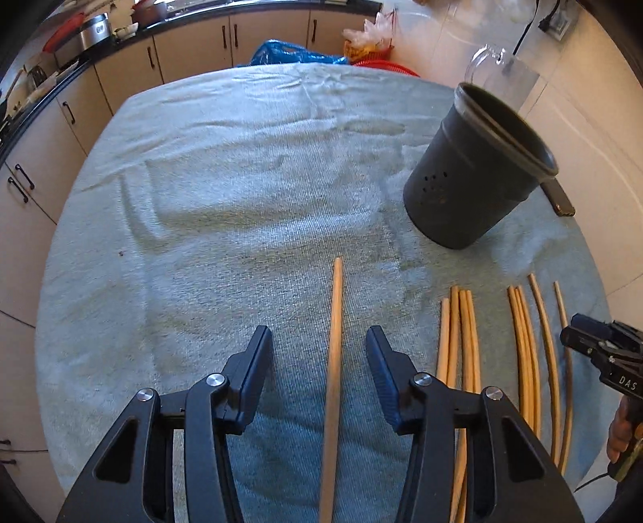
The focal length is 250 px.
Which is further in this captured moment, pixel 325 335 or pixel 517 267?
pixel 517 267

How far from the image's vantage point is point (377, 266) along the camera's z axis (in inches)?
6.12

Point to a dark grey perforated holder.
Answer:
(470,173)

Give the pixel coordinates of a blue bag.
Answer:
(289,54)

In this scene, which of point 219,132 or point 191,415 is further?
point 219,132

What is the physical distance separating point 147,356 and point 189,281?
0.054m

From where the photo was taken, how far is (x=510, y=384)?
0.128 metres

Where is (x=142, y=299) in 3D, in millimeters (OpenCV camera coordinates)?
(-112, 20, 126)

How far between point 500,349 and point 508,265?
0.256ft

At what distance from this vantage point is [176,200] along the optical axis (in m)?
0.160

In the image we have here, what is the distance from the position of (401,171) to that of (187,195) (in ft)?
0.588

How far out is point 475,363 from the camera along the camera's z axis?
0.130m

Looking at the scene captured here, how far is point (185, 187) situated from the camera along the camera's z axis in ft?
0.544

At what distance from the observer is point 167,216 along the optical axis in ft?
0.502

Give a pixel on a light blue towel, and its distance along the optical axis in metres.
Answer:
(241, 180), 0.174 metres

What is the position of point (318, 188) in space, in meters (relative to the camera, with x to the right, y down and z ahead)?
(-0.001, -0.059, 0.178)

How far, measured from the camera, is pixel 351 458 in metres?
0.105

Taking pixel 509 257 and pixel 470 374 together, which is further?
pixel 509 257

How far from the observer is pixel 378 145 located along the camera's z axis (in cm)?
21.2

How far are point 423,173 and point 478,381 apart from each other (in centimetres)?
14.5
